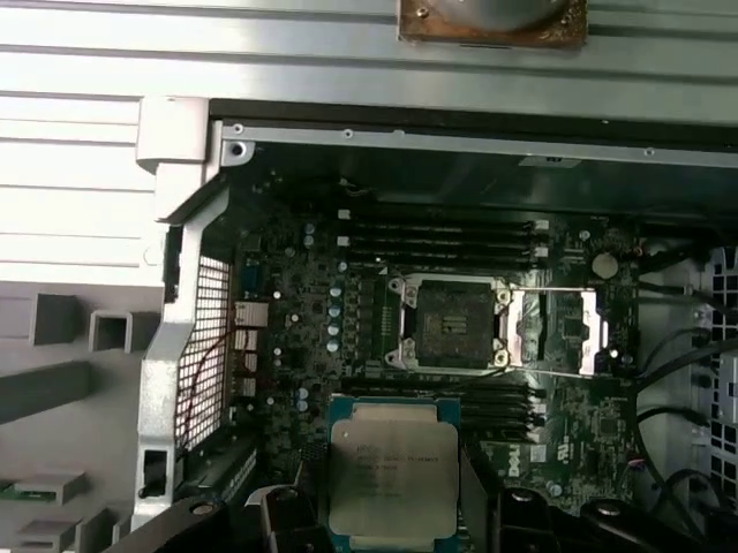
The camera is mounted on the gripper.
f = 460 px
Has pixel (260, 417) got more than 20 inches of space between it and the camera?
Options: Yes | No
No
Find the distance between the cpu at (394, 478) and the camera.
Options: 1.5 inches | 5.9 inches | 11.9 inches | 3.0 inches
5.9 inches
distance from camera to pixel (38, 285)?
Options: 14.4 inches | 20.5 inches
14.4 inches
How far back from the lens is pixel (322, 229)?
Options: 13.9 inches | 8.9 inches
13.9 inches
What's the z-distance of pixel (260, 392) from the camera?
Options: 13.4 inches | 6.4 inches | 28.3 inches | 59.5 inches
13.4 inches
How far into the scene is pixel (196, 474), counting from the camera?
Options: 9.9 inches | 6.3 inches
9.9 inches
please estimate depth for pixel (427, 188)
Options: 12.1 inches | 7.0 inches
12.1 inches
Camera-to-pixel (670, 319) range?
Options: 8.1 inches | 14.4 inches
14.4 inches
